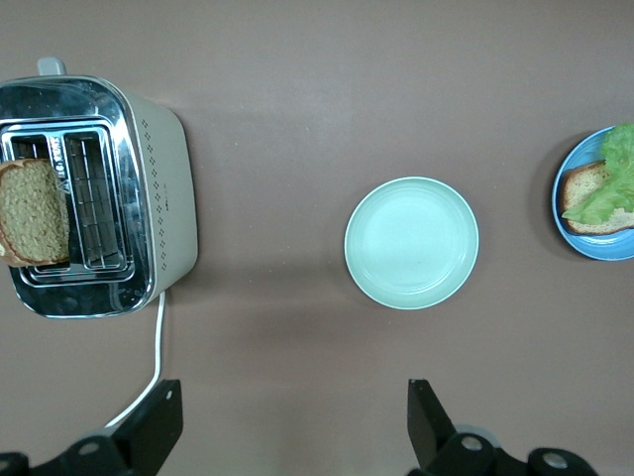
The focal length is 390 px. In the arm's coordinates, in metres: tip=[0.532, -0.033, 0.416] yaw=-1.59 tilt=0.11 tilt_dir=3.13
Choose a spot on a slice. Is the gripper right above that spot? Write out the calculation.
Slice: pixel (34, 215)
Spot straight below the gripper: (313, 228)
Gap right in the picture ≈ -0.274 m
Gap up in the picture ≈ 0.050 m
Picture right, in the arm's axes = (cos(yaw), sin(yaw)) = (cos(-1.59), sin(-1.59)) = (-0.019, -1.000)
Picture up, in the arm's axes = (-sin(yaw), cos(yaw)) = (1.000, -0.019)
Move = gap right × picture right + gap up × picture up = -0.274 × (-0.019, -1.000) + 0.050 × (1.000, -0.019) = (0.055, 0.273) m
New position = tip + move = (0.532, -0.033) + (0.055, 0.273) = (0.587, 0.240) m
Distance to move = √(0.055² + 0.273²) = 0.278 m
Lined up (within 0.02 m)? 0.278 ≥ 0.02, so no
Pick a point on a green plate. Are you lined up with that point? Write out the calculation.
Green plate: pixel (410, 245)
Spot straight below the gripper: (313, 228)
Gap right in the picture ≈ 0.148 m
Gap up in the picture ≈ -0.027 m
Picture right, in the arm's axes = (cos(yaw), sin(yaw)) = (cos(-1.59), sin(-1.59)) = (-0.019, -1.000)
Picture up, in the arm's axes = (-sin(yaw), cos(yaw)) = (1.000, -0.019)
Move = gap right × picture right + gap up × picture up = 0.148 × (-0.019, -1.000) + (-0.027) × (1.000, -0.019) = (-0.030, -0.147) m
New position = tip + move = (0.532, -0.033) + (-0.030, -0.147) = (0.502, -0.180) m
Distance to move = √((-0.030)² + (-0.147)²) = 0.150 m
Lined up (within 0.02 m)? 0.150 ≥ 0.02, so no
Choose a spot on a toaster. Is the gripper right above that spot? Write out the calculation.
Toaster: pixel (115, 148)
Spot straight below the gripper: (313, 228)
Gap right in the picture ≈ -0.192 m
Gap up in the picture ≈ 0.114 m
Picture right, in the arm's axes = (cos(yaw), sin(yaw)) = (cos(-1.59), sin(-1.59)) = (-0.019, -1.000)
Picture up, in the arm's axes = (-sin(yaw), cos(yaw)) = (1.000, -0.019)
Move = gap right × picture right + gap up × picture up = -0.192 × (-0.019, -1.000) + 0.114 × (1.000, -0.019) = (0.118, 0.190) m
New position = tip + move = (0.532, -0.033) + (0.118, 0.190) = (0.650, 0.157) m
Distance to move = √(0.118² + 0.190²) = 0.224 m
Lined up (within 0.02 m)? 0.224 ≥ 0.02, so no
